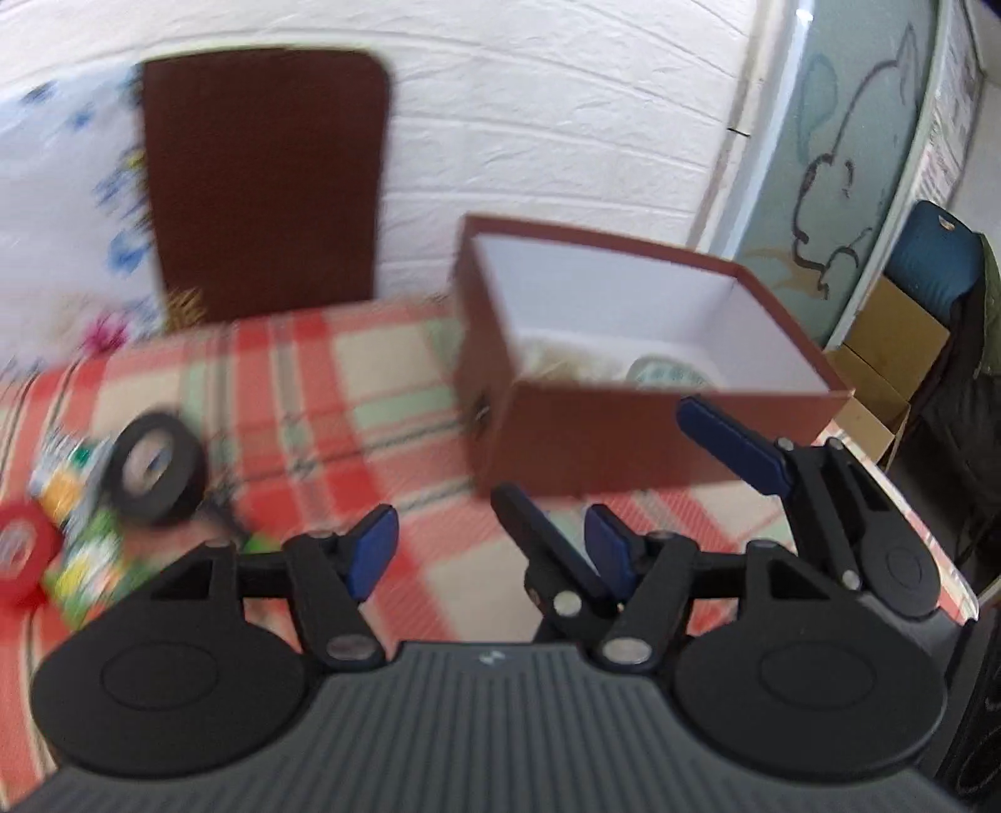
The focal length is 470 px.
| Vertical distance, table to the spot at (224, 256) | 5.4 cm. |
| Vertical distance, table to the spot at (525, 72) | 22.0 cm. |
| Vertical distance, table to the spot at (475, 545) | 0.0 cm. |
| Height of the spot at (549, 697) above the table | 17.7 cm. |
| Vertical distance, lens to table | 23.6 cm. |
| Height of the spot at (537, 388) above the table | 10.2 cm. |
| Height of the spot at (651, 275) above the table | 7.7 cm. |
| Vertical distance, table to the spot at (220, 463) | 0.0 cm. |
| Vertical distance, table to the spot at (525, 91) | 19.9 cm. |
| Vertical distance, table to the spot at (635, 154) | 15.0 cm. |
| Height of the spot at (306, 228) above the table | 6.8 cm. |
